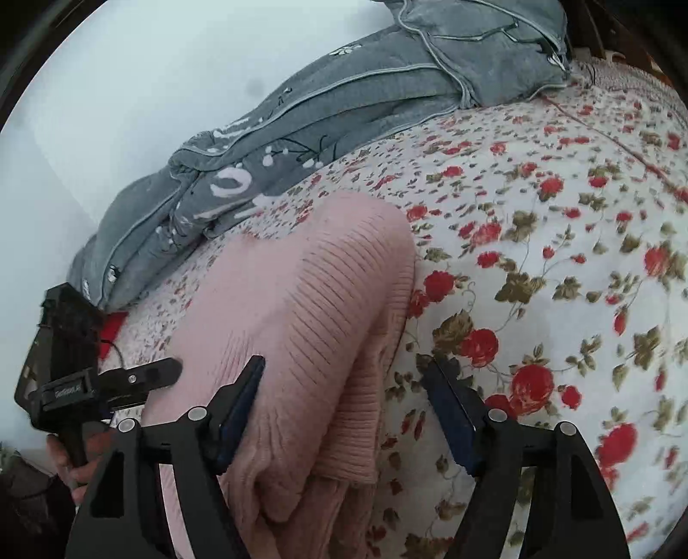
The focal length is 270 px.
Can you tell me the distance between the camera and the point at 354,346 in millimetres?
103

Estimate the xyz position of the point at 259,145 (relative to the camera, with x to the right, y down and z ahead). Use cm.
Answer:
(-16.8, -27.6, 42.2)

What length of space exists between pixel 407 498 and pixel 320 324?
0.275 ft

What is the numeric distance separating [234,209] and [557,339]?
1.845 ft

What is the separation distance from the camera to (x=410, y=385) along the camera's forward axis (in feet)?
0.360

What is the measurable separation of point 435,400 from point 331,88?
1.476ft

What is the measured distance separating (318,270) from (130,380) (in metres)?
0.159

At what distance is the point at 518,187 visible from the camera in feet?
0.530

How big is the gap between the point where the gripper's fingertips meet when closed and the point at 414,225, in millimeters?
117

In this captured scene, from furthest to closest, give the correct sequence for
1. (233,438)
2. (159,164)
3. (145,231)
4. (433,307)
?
(159,164), (145,231), (433,307), (233,438)

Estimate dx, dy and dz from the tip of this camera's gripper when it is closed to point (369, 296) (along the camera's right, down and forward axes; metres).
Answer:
(0.007, -0.035, -0.021)

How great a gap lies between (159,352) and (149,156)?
31.15 inches

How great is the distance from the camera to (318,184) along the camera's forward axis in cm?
39.7

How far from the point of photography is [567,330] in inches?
3.36

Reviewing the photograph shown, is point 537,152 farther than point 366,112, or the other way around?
point 366,112

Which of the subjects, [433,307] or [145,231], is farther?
[145,231]

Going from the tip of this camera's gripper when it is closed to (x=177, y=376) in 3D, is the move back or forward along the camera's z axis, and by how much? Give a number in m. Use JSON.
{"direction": "forward", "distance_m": 0.026}

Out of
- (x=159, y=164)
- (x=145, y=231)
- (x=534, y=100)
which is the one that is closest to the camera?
(x=534, y=100)

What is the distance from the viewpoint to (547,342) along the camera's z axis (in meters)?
0.089

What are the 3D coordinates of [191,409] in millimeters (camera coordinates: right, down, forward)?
(-52, 38, 70)

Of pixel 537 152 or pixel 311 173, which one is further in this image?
pixel 311 173

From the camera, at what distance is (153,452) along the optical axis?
0.174 ft

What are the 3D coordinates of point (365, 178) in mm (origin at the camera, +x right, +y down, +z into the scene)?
(20, -147, 319)

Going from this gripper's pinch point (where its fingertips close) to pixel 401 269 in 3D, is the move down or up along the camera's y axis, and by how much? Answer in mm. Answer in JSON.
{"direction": "up", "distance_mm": 48}

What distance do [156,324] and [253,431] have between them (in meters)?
0.514

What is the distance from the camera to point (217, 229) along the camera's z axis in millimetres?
533

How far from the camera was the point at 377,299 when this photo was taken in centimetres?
11.2
